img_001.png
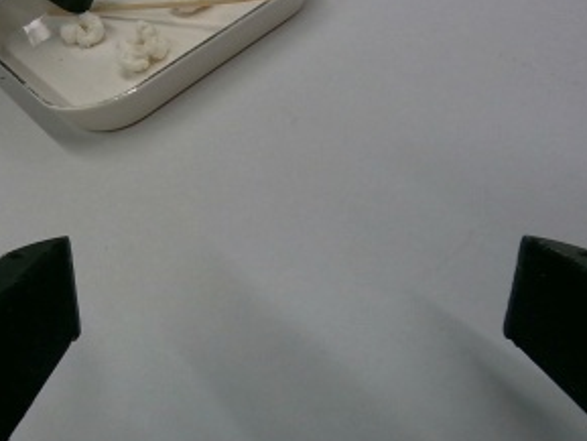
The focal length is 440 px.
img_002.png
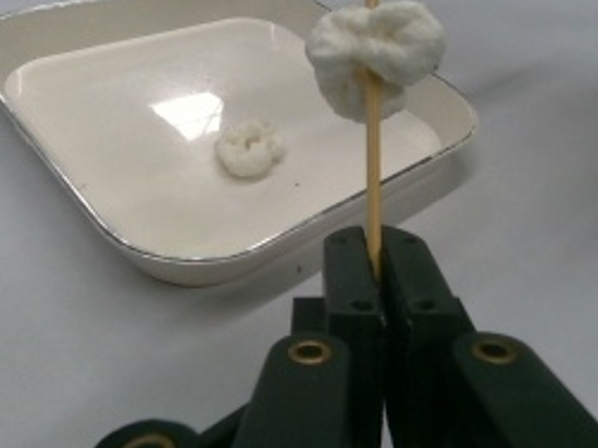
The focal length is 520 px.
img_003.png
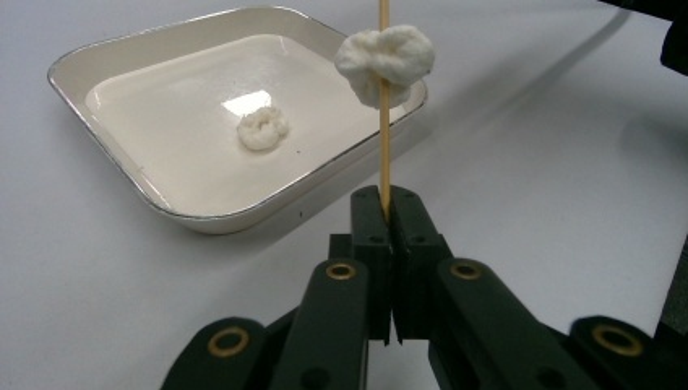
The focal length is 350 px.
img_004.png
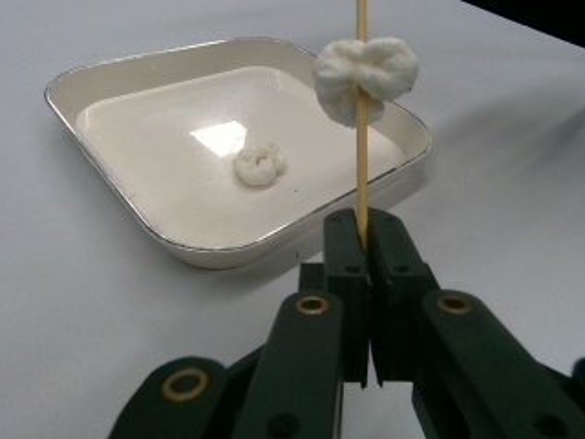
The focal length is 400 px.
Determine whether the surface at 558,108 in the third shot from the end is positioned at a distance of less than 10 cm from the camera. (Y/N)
N
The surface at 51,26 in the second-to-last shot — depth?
It's roughly 23.6 cm from the lens.
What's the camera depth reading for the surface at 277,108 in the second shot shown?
The depth is 21.3 cm.
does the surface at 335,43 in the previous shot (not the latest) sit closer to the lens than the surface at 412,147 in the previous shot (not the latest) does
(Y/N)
N
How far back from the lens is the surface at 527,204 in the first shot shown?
Approximately 13.9 cm.
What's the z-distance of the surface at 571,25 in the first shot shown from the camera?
It's about 19.0 cm away.
